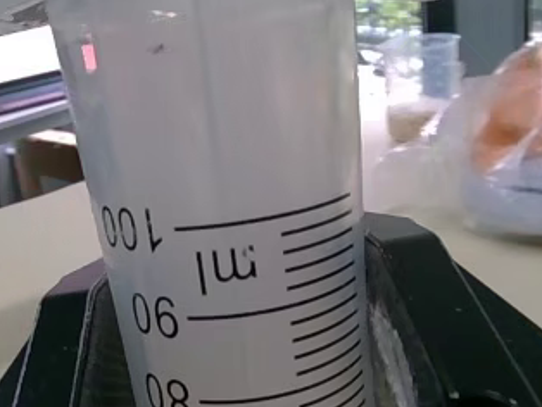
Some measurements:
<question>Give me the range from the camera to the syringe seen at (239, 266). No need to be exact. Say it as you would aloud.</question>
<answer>seven centimetres</answer>
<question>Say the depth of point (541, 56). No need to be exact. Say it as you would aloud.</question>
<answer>forty-eight centimetres</answer>
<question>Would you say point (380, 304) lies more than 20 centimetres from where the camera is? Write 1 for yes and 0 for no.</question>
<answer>0</answer>
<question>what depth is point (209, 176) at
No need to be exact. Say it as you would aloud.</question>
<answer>seven centimetres</answer>
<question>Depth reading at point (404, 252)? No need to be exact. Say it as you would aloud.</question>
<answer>eight centimetres</answer>
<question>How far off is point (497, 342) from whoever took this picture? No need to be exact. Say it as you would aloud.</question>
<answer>seven centimetres</answer>
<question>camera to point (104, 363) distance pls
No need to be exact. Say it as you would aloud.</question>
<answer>seven centimetres</answer>
